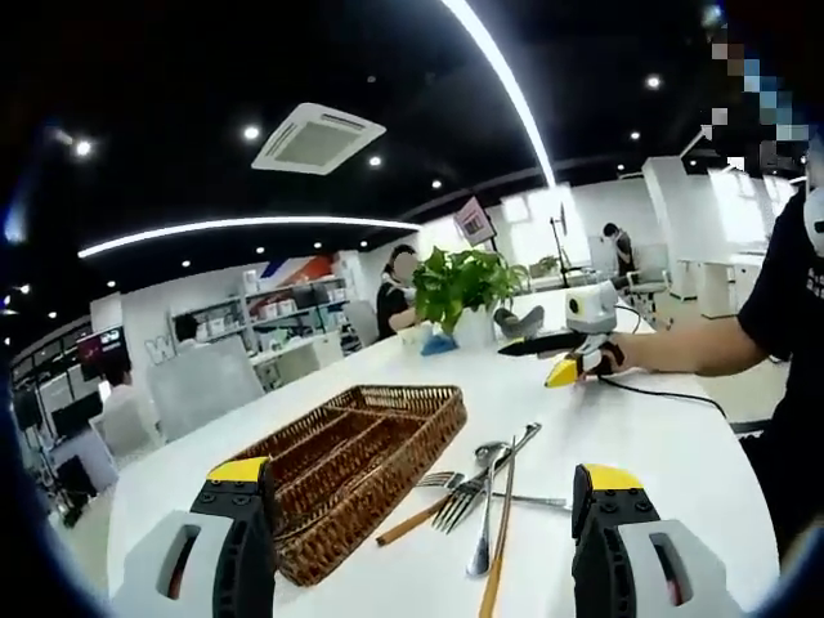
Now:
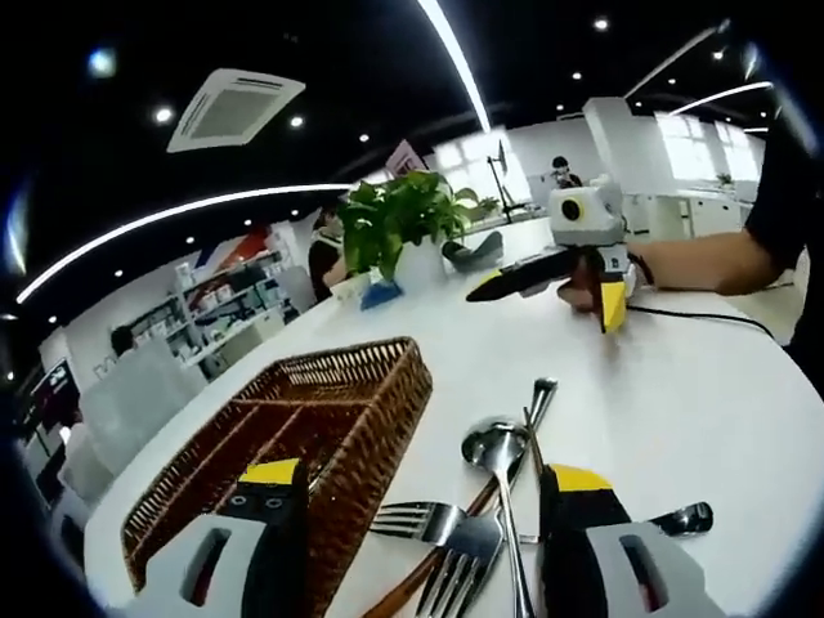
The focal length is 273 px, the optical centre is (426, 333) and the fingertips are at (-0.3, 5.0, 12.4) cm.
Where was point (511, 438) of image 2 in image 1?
[504, 450]
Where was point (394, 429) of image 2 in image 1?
[440, 437]
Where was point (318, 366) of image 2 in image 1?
[391, 394]
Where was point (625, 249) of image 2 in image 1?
[604, 338]
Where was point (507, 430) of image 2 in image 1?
[502, 445]
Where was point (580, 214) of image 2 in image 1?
[578, 310]
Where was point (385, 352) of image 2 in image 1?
[440, 393]
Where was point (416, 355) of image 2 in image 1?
[460, 399]
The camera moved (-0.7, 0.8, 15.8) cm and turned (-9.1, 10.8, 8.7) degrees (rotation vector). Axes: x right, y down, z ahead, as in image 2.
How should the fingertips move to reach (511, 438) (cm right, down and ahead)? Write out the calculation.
Match in image 1: (504, 450)
Lens distortion: too large to triangulate
Estimated depth ~ 16.3 cm
Right of the camera ~ 5.6 cm
Down from the camera ~ 6.8 cm
Offset = (right, down, depth) - fingertips = (5.6, 6.8, 16.3) - (-0.3, 5.0, 12.4) = (5.9, 1.8, 3.9) cm
Is that point where the fingertips would close? no
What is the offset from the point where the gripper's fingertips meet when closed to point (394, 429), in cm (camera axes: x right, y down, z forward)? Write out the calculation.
Match in image 1: (440, 437)
Lens distortion: too large to triangulate
Estimated depth ~ 19.5 cm
Right of the camera ~ -2.4 cm
Down from the camera ~ 7.2 cm
Offset = (right, down, depth) - fingertips = (-2.4, 7.2, 19.5) - (-0.3, 5.0, 12.4) = (-2.1, 2.2, 7.1) cm
Is that point where the fingertips would close? no
